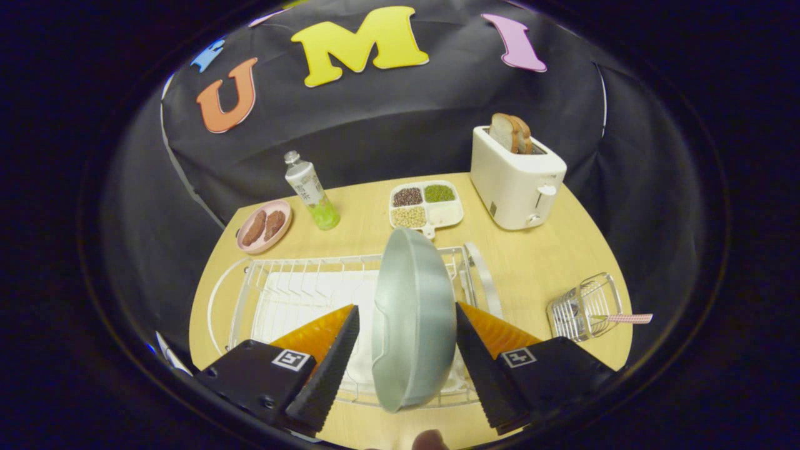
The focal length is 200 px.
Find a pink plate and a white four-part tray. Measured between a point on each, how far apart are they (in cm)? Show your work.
Pink plate: pixel (264, 227), depth: about 48.2 cm
White four-part tray: pixel (426, 205), depth: about 45.8 cm
Gap across the image: about 46.2 cm
Depth gap = 48.2 - 45.8 = 2.4 cm
Distance = sqrt(gap across the image^2 + depth gap^2) = sqrt(46.2^2 + 2.4^2) = 46.3 cm
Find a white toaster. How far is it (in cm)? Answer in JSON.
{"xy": [517, 177], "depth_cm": 28.6}
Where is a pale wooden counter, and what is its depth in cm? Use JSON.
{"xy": [532, 263], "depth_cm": 33.3}
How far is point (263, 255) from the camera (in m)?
0.417
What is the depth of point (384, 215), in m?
0.469
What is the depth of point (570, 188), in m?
0.635
